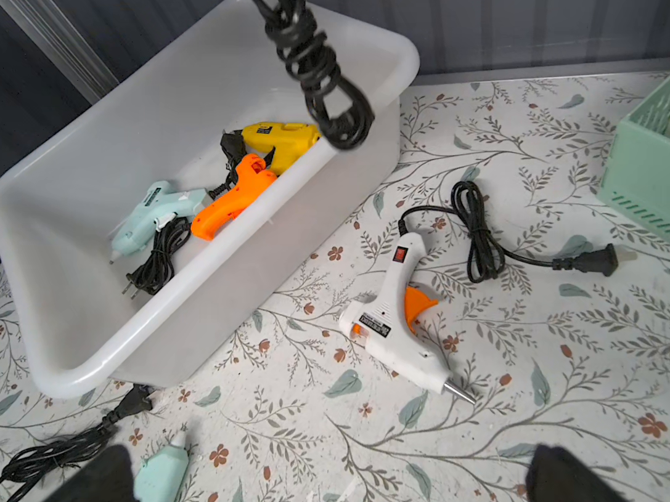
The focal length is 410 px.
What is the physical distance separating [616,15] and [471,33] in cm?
15.3

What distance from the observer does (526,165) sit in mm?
414

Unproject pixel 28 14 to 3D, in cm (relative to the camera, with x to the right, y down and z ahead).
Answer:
(-48.7, -35.2, 64.8)

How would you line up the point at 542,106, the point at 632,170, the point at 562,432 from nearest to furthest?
the point at 562,432
the point at 632,170
the point at 542,106

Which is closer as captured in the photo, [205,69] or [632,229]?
[632,229]

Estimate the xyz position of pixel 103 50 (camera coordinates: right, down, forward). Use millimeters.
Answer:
(-408, -331, 723)

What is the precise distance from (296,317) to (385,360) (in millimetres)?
106

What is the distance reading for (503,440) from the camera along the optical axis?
30.6 centimetres

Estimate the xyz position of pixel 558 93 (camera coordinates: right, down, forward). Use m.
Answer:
(0.247, -0.163, 0.448)

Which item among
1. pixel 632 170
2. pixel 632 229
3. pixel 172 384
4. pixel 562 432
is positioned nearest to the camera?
pixel 562 432

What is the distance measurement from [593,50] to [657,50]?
63 millimetres

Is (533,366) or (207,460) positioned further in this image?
(207,460)

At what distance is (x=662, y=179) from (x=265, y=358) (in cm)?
35.5

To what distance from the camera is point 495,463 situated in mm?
301

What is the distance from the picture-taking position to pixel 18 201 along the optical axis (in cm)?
48.1

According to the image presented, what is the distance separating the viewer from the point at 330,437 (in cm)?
34.6

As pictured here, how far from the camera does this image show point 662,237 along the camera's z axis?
1.103ft

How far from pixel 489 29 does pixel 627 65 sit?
0.509 ft

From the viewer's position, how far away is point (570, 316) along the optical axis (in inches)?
13.11

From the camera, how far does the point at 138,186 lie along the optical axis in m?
0.564

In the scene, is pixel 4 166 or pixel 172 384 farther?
pixel 4 166

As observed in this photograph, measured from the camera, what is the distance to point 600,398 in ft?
0.983
